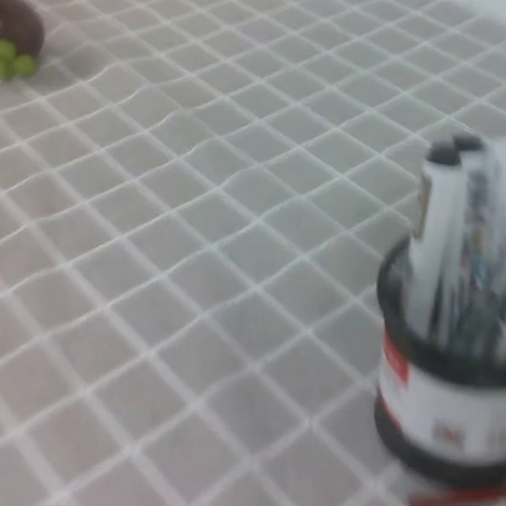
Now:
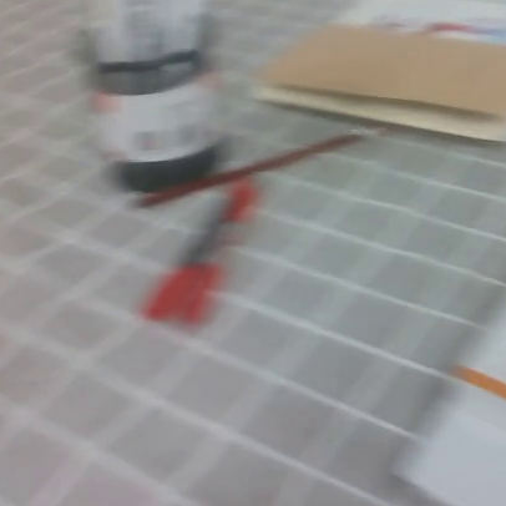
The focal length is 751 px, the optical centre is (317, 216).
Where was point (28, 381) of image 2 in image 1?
out of view
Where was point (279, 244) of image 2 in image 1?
out of view
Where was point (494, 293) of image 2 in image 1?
out of view
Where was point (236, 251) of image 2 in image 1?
out of view
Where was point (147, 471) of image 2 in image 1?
out of view
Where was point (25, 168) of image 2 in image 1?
[256, 361]
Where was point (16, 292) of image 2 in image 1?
out of view
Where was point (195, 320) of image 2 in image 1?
out of view
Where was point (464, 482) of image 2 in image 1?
out of view
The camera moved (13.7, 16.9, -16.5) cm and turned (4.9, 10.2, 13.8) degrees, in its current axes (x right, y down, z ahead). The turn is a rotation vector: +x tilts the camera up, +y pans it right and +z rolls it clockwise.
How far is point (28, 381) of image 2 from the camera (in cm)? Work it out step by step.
In image 1: out of view, so can't triangulate
Estimated depth ≈ 39.5 cm
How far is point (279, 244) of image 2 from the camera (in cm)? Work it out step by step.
In image 1: out of view, so can't triangulate
Estimated depth ≈ 46.8 cm
